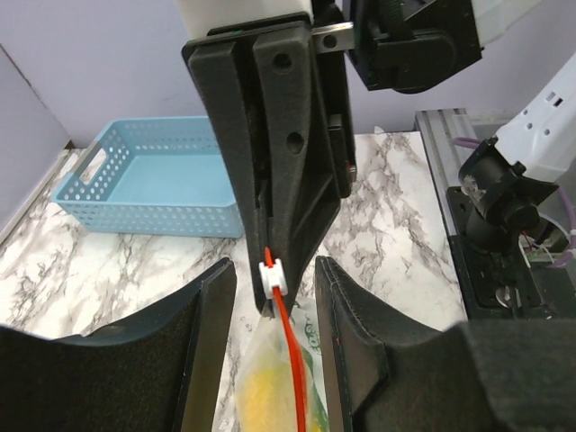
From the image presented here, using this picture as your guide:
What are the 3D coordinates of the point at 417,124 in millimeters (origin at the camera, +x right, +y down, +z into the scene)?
(241, -184, 673)

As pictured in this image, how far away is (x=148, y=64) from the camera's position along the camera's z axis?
641 mm

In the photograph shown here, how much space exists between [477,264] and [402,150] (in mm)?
250

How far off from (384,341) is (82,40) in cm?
75.5

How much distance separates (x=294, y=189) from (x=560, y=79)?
0.310m

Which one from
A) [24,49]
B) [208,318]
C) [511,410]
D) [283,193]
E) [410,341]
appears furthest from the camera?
[24,49]

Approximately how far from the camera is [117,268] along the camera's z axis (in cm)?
52.5

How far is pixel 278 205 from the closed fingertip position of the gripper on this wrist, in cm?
2.6

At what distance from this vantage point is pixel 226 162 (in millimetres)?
159

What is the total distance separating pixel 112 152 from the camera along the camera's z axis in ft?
2.101

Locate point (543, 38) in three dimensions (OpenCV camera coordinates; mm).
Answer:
(404, -293, 560)

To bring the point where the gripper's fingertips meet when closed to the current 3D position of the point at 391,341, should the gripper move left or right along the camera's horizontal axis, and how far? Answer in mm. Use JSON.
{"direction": "right", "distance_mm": 25}

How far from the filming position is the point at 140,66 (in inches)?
25.41

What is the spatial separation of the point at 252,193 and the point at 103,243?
494mm

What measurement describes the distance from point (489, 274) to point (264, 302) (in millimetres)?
379

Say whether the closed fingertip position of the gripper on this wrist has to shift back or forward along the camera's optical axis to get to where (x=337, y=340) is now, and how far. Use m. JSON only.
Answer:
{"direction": "back", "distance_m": 0.053}

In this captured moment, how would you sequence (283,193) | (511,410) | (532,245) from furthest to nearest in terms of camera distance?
(532,245) → (283,193) → (511,410)

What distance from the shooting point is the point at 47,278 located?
52.8 cm

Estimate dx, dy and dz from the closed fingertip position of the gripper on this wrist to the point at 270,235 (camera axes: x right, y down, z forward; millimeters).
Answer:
(-2, -12, 11)

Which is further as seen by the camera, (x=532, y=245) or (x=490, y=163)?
(x=532, y=245)

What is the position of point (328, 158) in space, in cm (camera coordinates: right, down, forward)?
(1.9, -3.2, 18.1)

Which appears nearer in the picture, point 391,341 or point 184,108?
point 391,341

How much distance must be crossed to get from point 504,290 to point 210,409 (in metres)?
0.427

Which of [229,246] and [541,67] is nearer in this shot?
[229,246]

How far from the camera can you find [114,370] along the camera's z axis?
5.0 centimetres

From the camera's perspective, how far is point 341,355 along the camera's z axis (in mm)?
91

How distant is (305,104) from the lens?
14.1 cm
